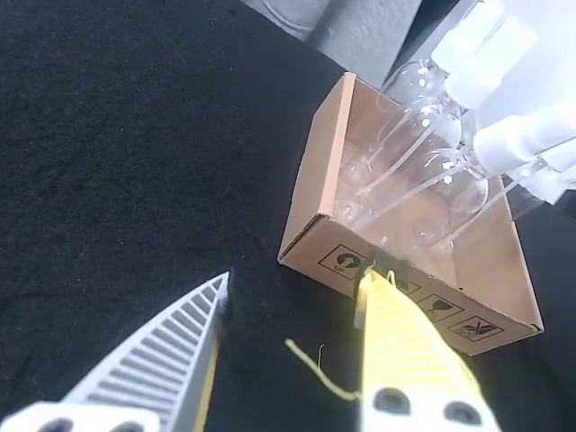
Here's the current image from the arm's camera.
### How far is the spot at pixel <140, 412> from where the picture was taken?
0.07 metres

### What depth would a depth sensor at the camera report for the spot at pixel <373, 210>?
0.29 metres

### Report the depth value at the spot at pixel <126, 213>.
0.21 metres

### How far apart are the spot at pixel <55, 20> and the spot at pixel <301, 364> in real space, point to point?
0.26 metres

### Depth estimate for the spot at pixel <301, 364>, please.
0.21 metres

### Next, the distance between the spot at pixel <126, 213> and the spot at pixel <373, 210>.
0.16 metres

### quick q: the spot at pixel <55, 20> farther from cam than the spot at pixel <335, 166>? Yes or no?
yes

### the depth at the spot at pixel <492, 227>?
0.30 metres

